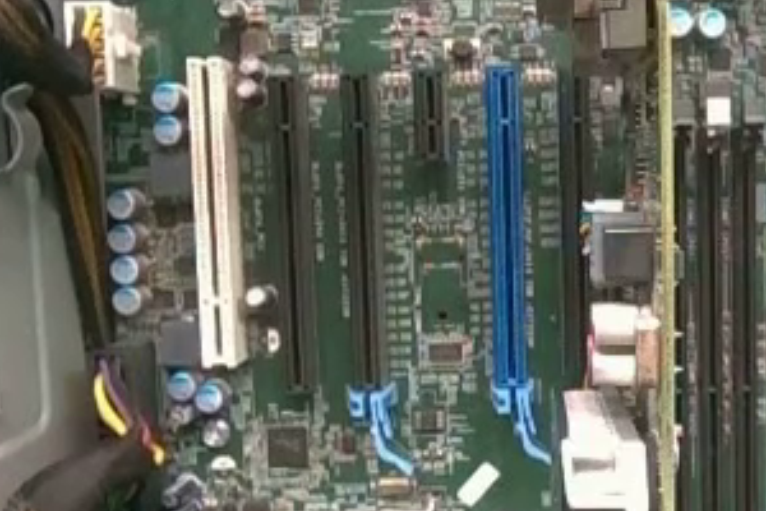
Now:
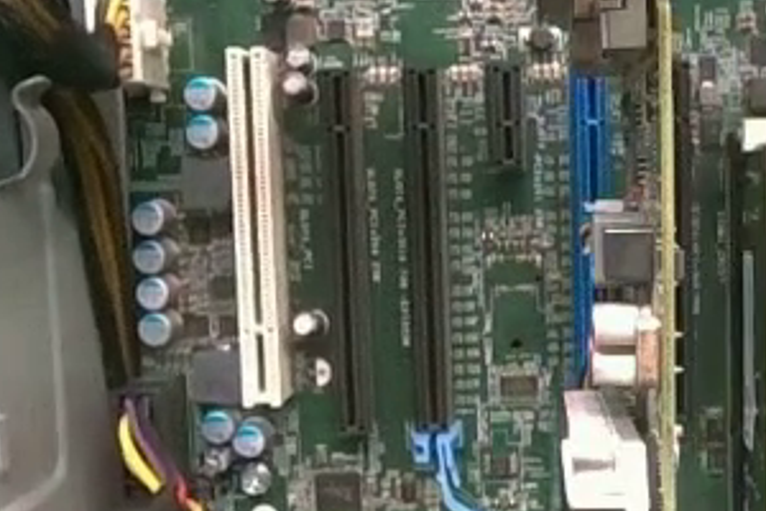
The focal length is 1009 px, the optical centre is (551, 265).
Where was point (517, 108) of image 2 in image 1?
[439, 109]
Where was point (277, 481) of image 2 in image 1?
[234, 435]
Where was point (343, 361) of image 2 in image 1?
[290, 329]
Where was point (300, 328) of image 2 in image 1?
[252, 300]
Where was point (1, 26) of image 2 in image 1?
out of view
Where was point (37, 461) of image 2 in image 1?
[23, 408]
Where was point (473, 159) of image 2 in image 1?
[404, 154]
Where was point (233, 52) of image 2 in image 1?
[193, 61]
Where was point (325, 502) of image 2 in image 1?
[276, 452]
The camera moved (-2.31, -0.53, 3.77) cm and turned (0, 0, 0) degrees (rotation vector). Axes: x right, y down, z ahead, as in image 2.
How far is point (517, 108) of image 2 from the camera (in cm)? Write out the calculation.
Same point in image 1: (439, 109)
Lens distortion: small
With the camera's turn undone = (439, 109) rotated by (0, 0, 0) degrees = (439, 109)
Shift in x = 439 - 517 = -78 px
Pixels from centre = 439 - 551 = -112 px
Depth = (focal length * move right - pixels from centre * move ahead) / shift = (1009 * (-2.31) - (-112) * 3.77) / (-78) = (-2330.79 - (-422.24)) / (-78) = -1908.55 / (-78) = 24.5 cm
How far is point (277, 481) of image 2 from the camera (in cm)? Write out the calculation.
Same point in image 1: (234, 435)
Lens distortion: small
With the camera's turn undone = (234, 435) rotated by (0, 0, 0) degrees = (234, 435)
Shift in y = 435 - 481 = -46 px
Pixels from centre = 435 - 265 = 170 px
Depth = (focal length * move down - pixels from centre * move ahead) / shift = (1009 * (-0.53) - 170 * 3.77) / (-46) = (-534.77 - 640.9) / (-46) = -1175.67 / (-46) = 25.6 cm
